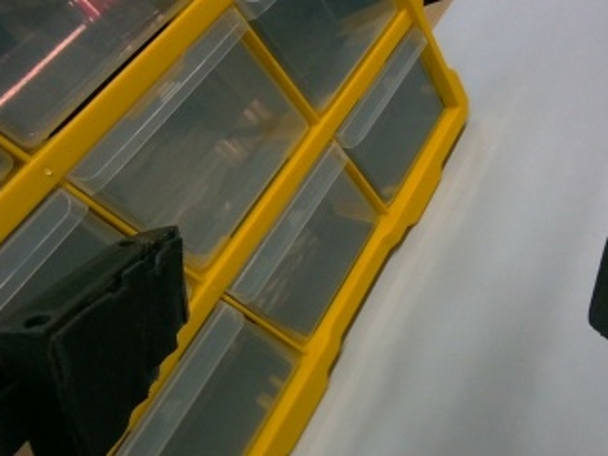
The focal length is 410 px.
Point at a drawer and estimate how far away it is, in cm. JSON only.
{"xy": [177, 170], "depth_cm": 20.8}
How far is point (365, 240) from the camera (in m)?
0.314
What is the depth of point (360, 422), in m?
0.256
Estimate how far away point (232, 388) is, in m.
0.242
